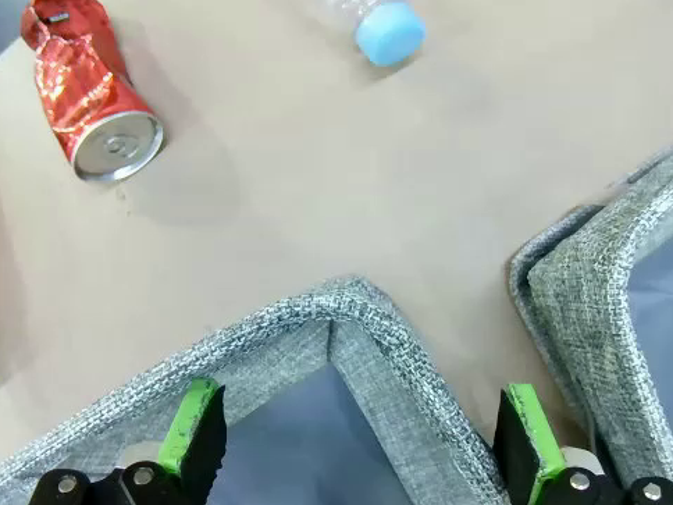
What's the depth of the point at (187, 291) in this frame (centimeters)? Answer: roughly 24.8 cm
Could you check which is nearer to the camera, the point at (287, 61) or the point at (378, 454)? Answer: the point at (378, 454)
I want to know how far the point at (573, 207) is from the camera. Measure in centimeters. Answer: roughly 24.1 cm
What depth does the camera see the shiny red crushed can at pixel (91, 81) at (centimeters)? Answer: roughly 22.5 cm
